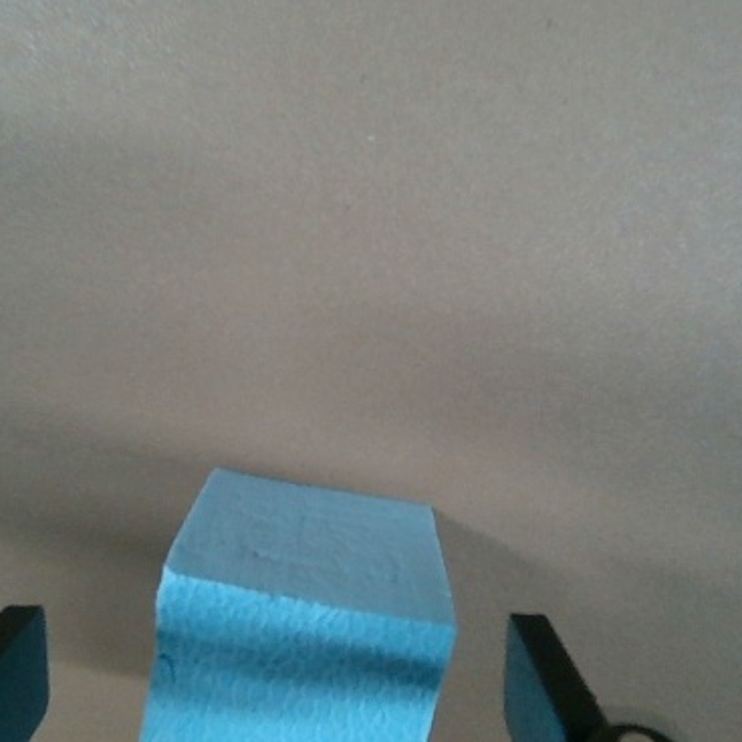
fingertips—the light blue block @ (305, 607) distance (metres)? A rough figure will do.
Roughly 0.03m.

